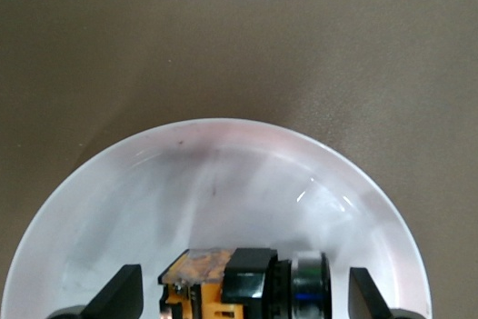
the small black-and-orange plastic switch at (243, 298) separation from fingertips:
0.034 meters
